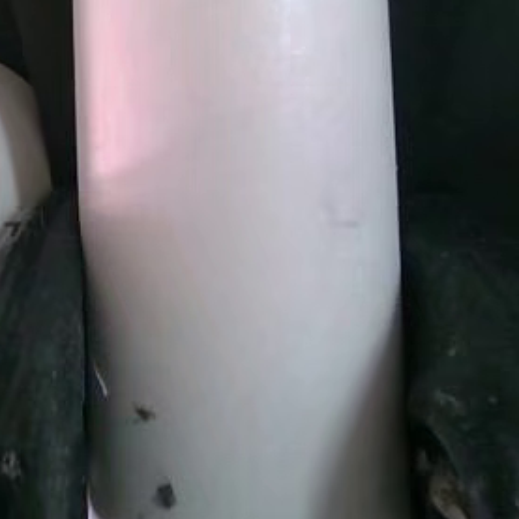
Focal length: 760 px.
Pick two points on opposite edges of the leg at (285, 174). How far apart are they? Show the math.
Real span ≈ 3.4 cm
Edges: (80, 181), (396, 171)
Apparent span = sqrt((396 - 80)^2 + (181 - 171)^2) = 316 px
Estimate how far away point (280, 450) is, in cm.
7.2
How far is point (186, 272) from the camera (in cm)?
7.5
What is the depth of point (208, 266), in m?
0.07
